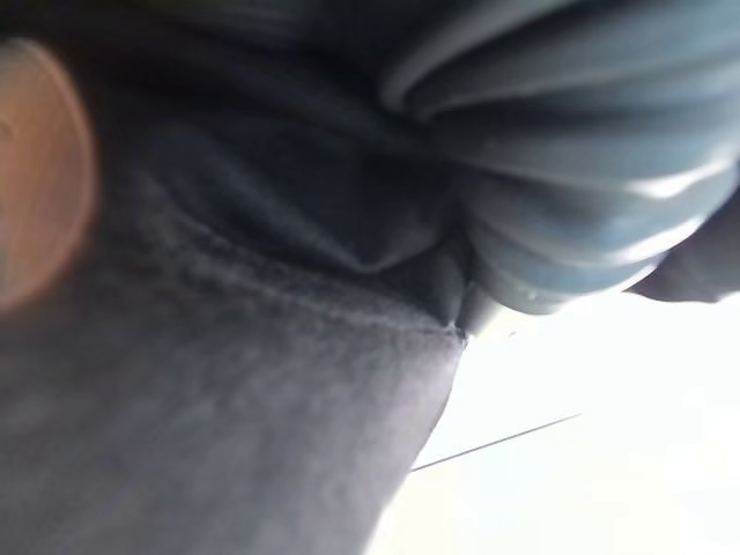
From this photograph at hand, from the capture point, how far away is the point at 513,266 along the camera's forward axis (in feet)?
0.230

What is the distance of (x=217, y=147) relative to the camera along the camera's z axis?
0.064m

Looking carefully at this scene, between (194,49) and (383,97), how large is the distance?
32 mm

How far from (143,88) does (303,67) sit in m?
0.026

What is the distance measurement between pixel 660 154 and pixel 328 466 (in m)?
0.066

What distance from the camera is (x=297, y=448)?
2.36 inches

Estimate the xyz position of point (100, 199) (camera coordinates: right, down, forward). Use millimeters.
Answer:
(-41, -15, 54)

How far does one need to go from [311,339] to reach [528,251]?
0.143ft

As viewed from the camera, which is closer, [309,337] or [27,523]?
[27,523]

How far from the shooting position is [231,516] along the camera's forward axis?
53 mm

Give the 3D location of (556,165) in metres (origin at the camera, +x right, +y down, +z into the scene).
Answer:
(0.027, -0.020, 0.054)

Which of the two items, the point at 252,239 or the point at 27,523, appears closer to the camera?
the point at 27,523

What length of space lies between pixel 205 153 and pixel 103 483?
0.050 m

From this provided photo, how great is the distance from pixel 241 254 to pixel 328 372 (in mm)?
27

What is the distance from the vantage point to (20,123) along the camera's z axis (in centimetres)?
4.9

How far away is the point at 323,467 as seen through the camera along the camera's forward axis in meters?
0.061

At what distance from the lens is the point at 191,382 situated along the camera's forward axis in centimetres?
6.0

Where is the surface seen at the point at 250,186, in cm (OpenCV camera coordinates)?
(-2.3, -2.0, 6.6)

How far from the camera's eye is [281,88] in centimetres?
6.6

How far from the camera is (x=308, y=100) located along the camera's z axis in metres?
0.067
